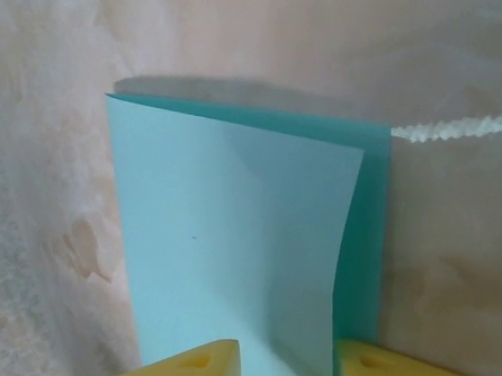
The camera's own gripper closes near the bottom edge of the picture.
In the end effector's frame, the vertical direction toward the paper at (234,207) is up.
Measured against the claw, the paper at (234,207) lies left.
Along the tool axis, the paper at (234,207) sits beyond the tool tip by 26 mm.
